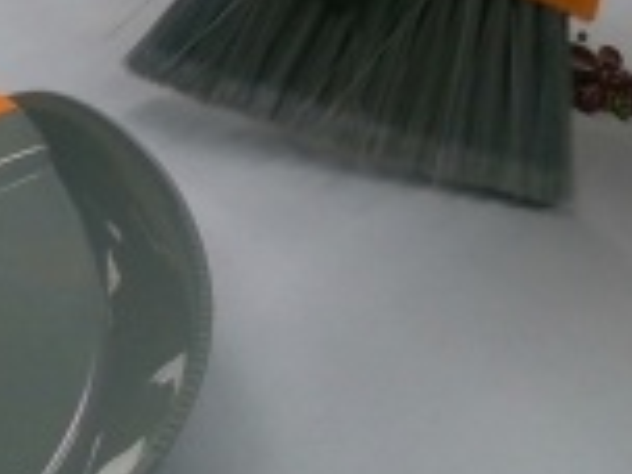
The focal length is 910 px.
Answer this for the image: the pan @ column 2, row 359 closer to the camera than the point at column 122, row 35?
yep

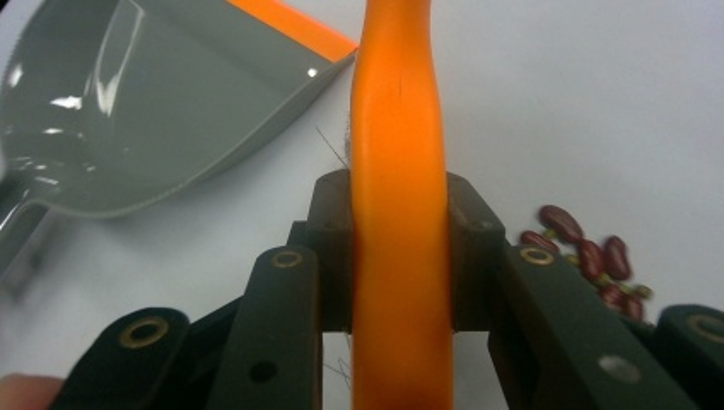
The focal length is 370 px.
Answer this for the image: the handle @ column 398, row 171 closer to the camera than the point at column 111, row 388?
nope

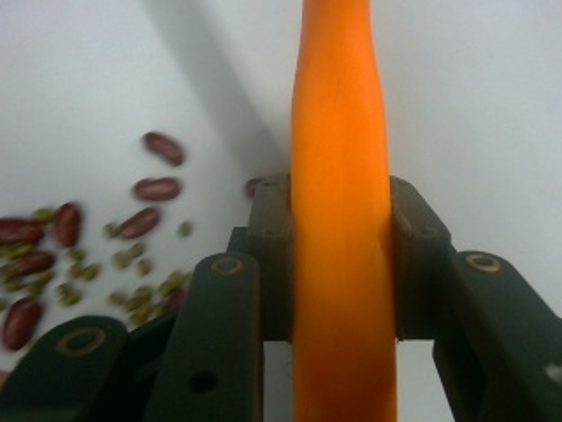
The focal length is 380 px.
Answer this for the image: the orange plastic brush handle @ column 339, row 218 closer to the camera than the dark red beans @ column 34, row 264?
yep

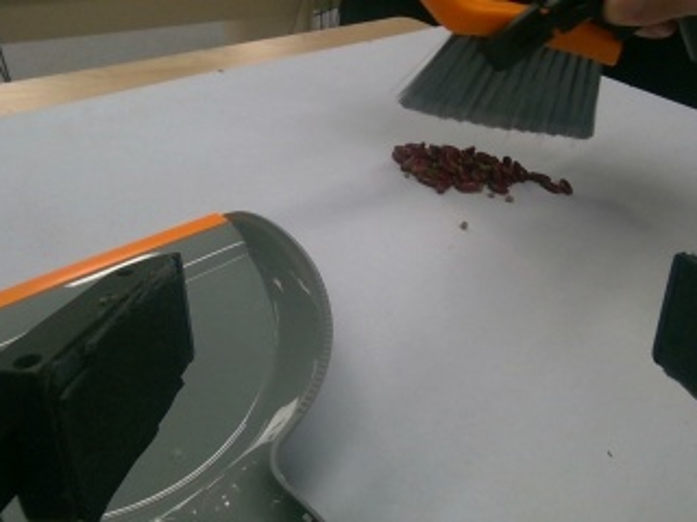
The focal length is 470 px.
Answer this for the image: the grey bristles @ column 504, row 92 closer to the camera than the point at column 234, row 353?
nope

